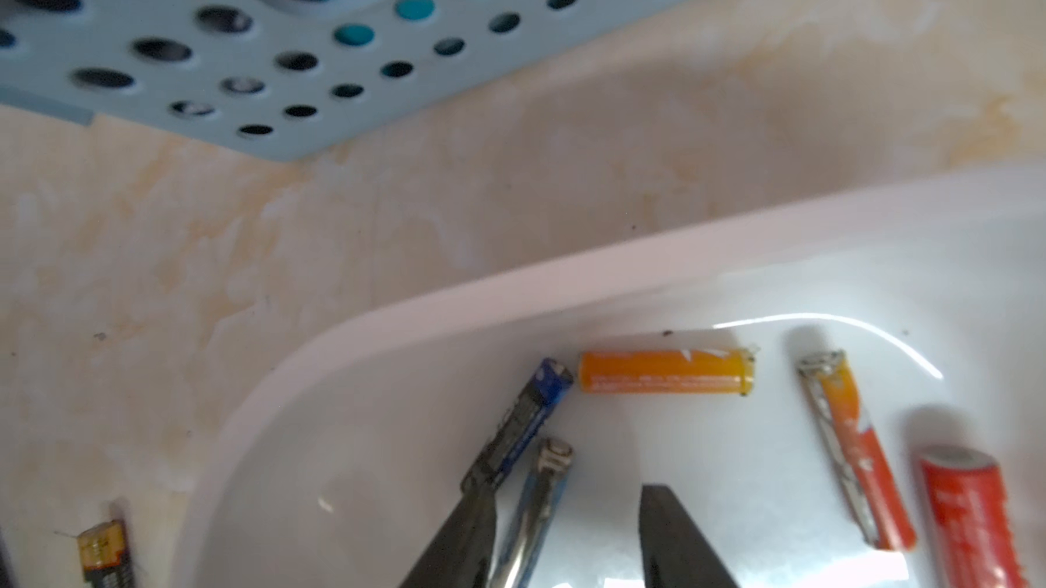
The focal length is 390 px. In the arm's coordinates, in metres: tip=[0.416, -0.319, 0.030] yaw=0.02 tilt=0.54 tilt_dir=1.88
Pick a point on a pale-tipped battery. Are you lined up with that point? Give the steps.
Pale-tipped battery: pixel (541, 495)
Where the gripper would land: (574, 479)
Gap right in the image ≈ -0.009 m
Gap up in the image ≈ -0.003 m
Image right, in the arm's axes = (cos(yaw), sin(yaw)) = (cos(0.02), sin(0.02)) = (1.000, 0.020)
Image up, in the arm's axes = (-sin(yaw), cos(yaw)) = (-0.020, 1.000)
Move = gap right × image right + gap up × image up = -0.009 × (1.000, 0.020) + (-0.003) × (-0.020, 1.000) = (-0.009, -0.003) m
New position = tip + move = (0.416, -0.319) + (-0.009, -0.003) = (0.407, -0.322) m
Distance to move = √((-0.009)² + (-0.003)²) = 0.009 m
Lined up (within 0.02 m)? 0.009 < 0.02, so yes
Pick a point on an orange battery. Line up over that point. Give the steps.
Orange battery: pixel (696, 371)
Where the gripper would land: (574, 479)
Gap right in the image ≈ 0.032 m
Gap up in the image ≈ 0.030 m
Image right, in the arm's axes = (cos(yaw), sin(yaw)) = (cos(0.02), sin(0.02)) = (1.000, 0.020)
Image up, in the arm's axes = (-sin(yaw), cos(yaw)) = (-0.020, 1.000)
Move = gap right × image right + gap up × image up = 0.032 × (1.000, 0.020) + 0.030 × (-0.020, 1.000) = (0.031, 0.031) m
New position = tip + move = (0.416, -0.319) + (0.031, 0.031) = (0.447, -0.288) m
Distance to move = √(0.031² + 0.031²) = 0.044 m
Already lined up (within 0.02 m)? 0.044 ≥ 0.02, so no
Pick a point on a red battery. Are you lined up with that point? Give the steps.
Red battery: pixel (987, 587)
Where the gripper would land: (574, 479)
Gap right in the image ≈ 0.093 m
Gap up in the image ≈ -0.013 m
Image right, in the arm's axes = (cos(yaw), sin(yaw)) = (cos(0.02), sin(0.02)) = (1.000, 0.020)
Image up, in the arm's axes = (-sin(yaw), cos(yaw)) = (-0.020, 1.000)
Move = gap right × image right + gap up × image up = 0.093 × (1.000, 0.020) + (-0.013) × (-0.020, 1.000) = (0.093, -0.011) m
New position = tip + move = (0.416, -0.319) + (0.093, -0.011) = (0.509, -0.330) m
Distance to move = √(0.093² + (-0.011)²) = 0.094 m
Lined up (within 0.02 m)? 0.094 ≥ 0.02, so no
